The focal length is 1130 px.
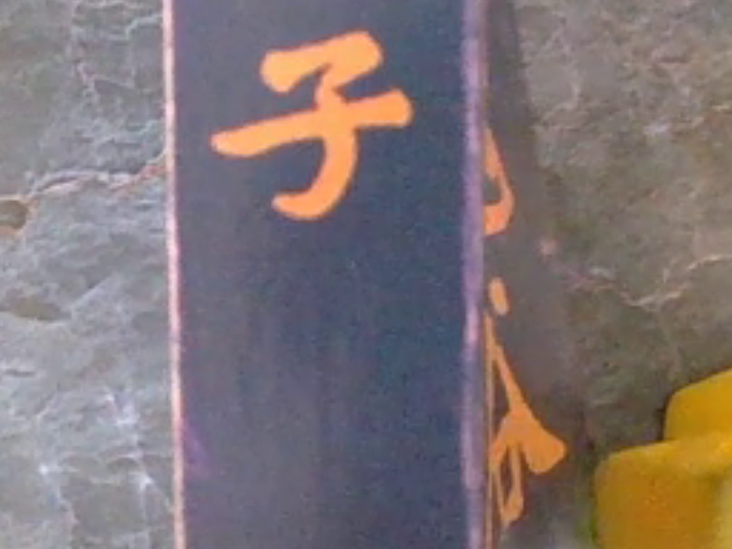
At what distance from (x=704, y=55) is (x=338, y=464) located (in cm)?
18.3

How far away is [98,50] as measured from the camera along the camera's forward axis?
0.172m

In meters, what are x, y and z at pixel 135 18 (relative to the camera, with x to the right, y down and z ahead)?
(-0.035, -0.039, 0.175)

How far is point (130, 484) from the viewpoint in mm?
166

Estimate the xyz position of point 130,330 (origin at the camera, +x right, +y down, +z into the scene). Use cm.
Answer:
(-3.5, 0.8, 16.9)

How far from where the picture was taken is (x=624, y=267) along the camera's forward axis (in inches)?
7.97

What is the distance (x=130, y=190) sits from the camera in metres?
0.171

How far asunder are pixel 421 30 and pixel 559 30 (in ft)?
0.523

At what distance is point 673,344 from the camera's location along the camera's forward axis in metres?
0.205

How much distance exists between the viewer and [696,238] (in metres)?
0.209

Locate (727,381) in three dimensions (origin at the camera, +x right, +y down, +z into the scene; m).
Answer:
(0.063, 0.019, 0.194)

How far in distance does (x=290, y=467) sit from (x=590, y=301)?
0.506 ft

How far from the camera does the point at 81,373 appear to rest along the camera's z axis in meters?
0.165

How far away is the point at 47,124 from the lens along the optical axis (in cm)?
16.8

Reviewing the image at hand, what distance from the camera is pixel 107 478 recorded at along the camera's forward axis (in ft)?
0.541

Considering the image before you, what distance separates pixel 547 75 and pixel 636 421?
6.3cm
